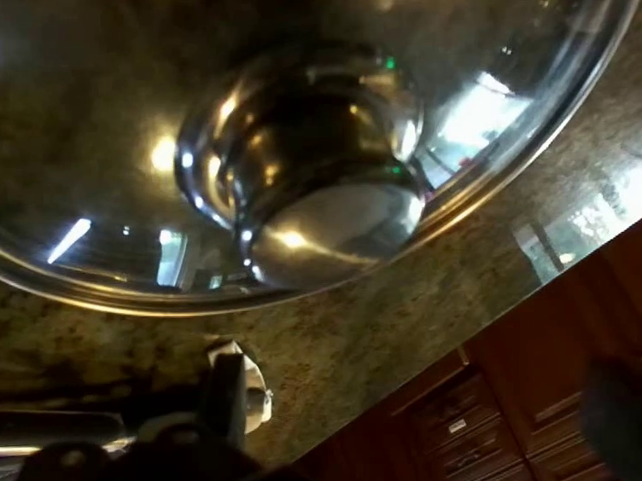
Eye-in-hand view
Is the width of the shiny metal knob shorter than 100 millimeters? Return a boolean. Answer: True
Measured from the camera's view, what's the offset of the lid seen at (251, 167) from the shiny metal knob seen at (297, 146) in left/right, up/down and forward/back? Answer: 10 millimeters to the left, 4 millimeters down and 4 millimeters forward
